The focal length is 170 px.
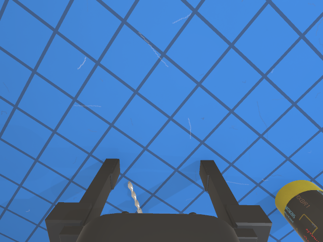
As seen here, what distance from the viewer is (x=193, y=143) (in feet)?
0.536

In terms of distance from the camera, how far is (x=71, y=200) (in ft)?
0.608

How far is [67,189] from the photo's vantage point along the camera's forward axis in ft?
0.594

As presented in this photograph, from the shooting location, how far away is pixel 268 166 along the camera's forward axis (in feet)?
0.559

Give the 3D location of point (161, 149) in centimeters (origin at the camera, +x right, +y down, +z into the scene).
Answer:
(0.0, 2.8, 16.6)

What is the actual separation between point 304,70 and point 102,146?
191mm

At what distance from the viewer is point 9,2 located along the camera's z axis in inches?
5.09

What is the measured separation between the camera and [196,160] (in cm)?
16.9

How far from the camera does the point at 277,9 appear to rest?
0.424 ft

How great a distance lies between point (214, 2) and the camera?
12.8cm

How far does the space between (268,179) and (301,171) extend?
0.107 ft

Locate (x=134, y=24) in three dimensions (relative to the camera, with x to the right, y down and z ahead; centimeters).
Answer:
(-2.1, -7.6, 13.3)

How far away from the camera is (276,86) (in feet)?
0.481

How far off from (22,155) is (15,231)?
0.106 meters

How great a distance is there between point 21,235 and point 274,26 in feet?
1.106

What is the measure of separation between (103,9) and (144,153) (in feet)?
0.414

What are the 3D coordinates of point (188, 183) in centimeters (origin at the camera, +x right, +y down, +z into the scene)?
(2.8, 6.6, 17.7)
